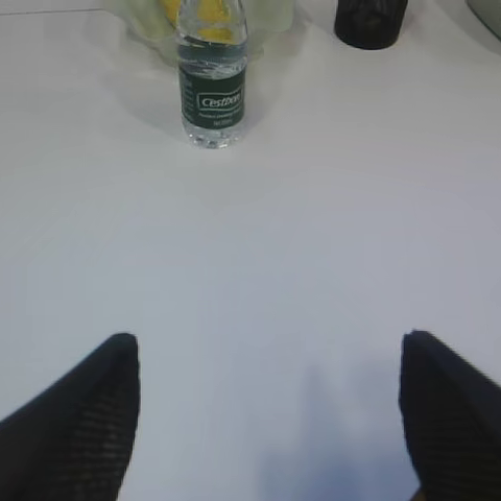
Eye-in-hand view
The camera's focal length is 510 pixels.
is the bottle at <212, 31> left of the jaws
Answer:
yes
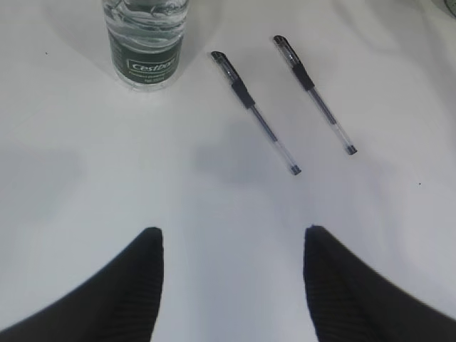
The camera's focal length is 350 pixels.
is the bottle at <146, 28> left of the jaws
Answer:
yes
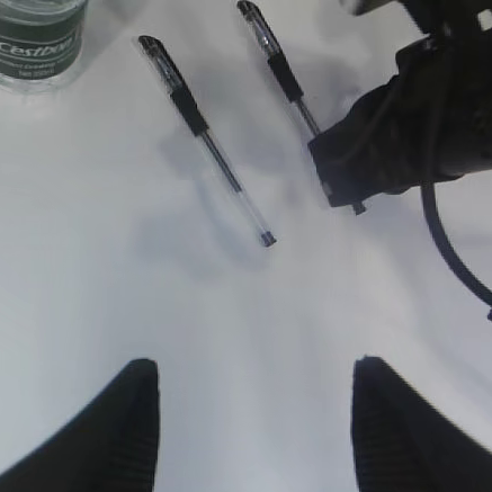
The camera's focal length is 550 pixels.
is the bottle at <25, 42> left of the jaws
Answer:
yes
